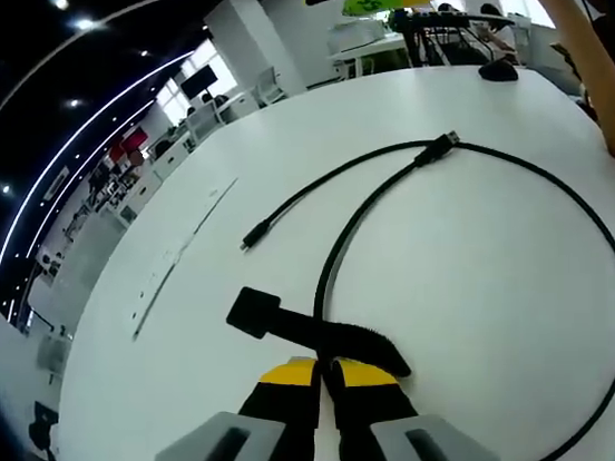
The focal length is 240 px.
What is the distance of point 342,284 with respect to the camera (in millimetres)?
151

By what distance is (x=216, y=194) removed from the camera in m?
0.36

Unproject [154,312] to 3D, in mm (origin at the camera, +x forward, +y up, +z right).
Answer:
(240, -99, -197)

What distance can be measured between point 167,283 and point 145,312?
5.4cm

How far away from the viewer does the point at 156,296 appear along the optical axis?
0.26 metres

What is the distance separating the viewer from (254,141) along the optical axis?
47.1 centimetres

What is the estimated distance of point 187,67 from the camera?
3.87 m

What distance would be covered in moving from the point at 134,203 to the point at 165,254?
6.502ft

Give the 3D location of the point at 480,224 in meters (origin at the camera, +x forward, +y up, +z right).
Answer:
(0.128, 0.006, 0.116)

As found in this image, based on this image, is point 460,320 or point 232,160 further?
point 232,160

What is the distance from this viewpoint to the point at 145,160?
2.96 m

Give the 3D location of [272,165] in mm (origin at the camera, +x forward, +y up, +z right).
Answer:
(334, 95, -52)

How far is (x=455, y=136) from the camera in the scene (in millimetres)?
182

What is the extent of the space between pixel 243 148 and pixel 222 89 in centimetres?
457.7

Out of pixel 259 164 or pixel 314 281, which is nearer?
pixel 314 281

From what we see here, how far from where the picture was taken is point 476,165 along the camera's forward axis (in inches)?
6.37

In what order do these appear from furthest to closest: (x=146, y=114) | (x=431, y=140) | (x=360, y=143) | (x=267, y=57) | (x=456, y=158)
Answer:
(x=146, y=114) > (x=267, y=57) > (x=360, y=143) > (x=431, y=140) > (x=456, y=158)

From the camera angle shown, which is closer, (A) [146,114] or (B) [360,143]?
(B) [360,143]

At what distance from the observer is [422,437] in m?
0.04

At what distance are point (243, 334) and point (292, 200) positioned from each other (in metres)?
0.14

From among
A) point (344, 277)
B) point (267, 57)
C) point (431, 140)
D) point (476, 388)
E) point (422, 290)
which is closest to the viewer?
point (476, 388)

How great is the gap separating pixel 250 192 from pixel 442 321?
272 mm

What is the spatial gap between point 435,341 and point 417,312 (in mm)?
20
